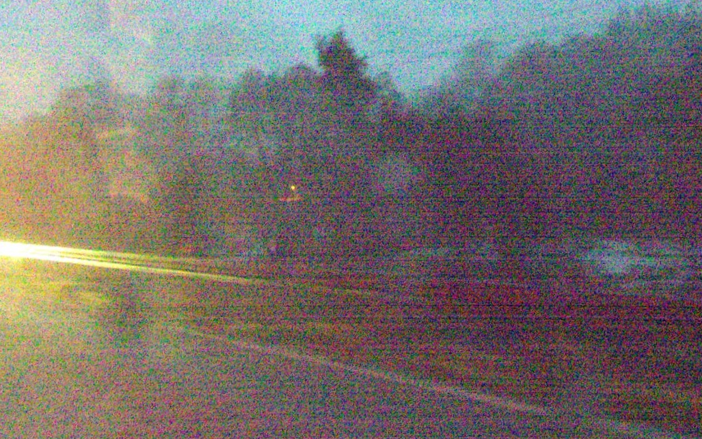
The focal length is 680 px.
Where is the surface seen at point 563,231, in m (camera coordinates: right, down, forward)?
(10.70, 0.61, 33.22)

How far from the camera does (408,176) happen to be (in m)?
43.4

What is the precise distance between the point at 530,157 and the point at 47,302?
127 ft

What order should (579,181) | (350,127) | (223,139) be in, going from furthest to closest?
1. (223,139)
2. (350,127)
3. (579,181)

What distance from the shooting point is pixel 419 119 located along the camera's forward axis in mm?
46949

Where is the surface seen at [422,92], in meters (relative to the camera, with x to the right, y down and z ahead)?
(4.91, -8.42, 46.06)

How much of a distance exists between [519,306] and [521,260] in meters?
9.71

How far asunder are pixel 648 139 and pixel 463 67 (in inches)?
466

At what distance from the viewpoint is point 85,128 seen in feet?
259

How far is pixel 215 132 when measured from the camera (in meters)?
81.8

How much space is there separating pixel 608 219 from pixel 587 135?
36.7ft

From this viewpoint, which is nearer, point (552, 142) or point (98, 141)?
point (552, 142)

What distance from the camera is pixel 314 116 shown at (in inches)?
2955

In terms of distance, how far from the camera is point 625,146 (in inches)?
1577

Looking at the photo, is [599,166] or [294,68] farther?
[294,68]

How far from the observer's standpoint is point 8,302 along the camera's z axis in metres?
12.5

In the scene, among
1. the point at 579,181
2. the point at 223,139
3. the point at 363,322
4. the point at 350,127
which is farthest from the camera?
the point at 223,139

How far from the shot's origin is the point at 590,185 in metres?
34.1

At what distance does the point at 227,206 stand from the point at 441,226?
37.1 metres

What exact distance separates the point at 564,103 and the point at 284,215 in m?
42.8

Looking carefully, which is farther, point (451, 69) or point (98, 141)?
point (98, 141)

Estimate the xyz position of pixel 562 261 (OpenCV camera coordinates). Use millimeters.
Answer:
(11475, 2229, 35855)

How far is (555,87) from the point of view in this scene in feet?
137
